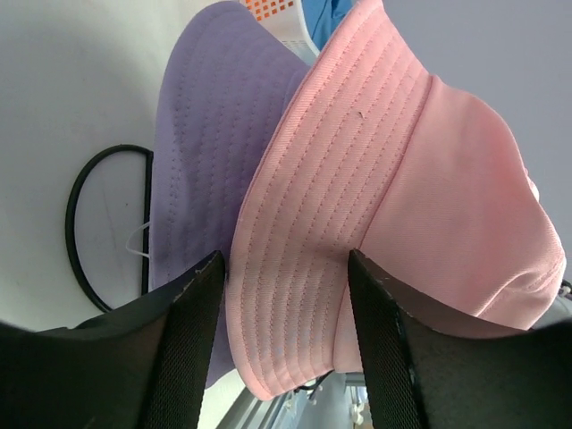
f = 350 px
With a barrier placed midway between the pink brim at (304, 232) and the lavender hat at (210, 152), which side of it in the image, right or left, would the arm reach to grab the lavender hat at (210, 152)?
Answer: Left
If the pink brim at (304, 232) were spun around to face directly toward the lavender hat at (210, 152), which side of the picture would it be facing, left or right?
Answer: Left
